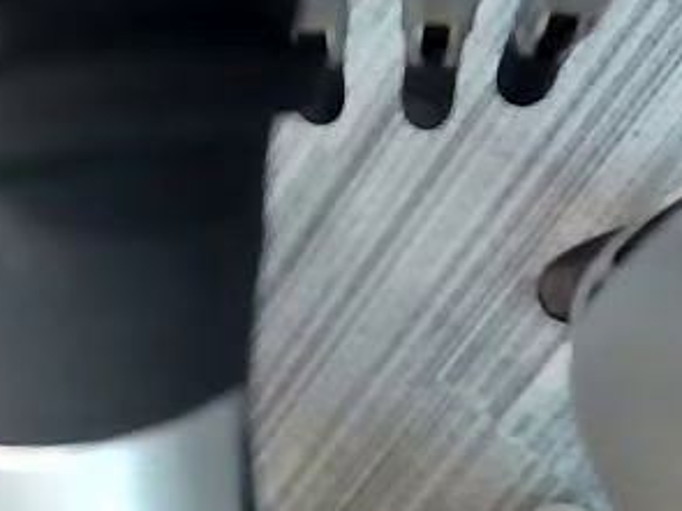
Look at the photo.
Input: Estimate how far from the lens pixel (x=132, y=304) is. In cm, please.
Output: 5.1 cm
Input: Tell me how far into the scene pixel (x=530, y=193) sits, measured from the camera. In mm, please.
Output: 565 mm
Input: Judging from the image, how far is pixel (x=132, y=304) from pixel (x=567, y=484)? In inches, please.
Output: 21.7 in
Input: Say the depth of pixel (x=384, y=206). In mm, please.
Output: 609 mm
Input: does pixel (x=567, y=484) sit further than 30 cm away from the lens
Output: yes
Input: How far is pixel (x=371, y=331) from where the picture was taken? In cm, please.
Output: 60.6 cm
